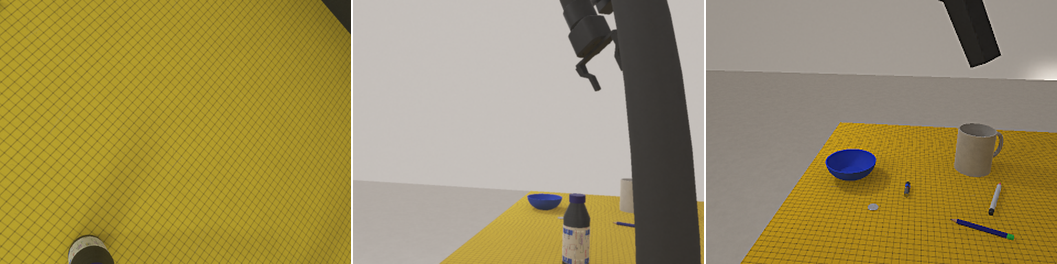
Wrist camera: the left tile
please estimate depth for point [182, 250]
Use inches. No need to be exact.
Looks like 21 inches.
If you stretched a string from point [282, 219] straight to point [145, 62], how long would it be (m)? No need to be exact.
Roughly 0.36 metres.
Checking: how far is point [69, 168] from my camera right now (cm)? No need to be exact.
Around 49 centimetres.
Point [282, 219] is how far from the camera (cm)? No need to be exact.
59 centimetres.
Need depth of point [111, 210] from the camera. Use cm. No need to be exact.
I'd estimate 50 centimetres.
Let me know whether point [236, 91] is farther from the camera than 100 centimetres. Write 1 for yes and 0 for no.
0
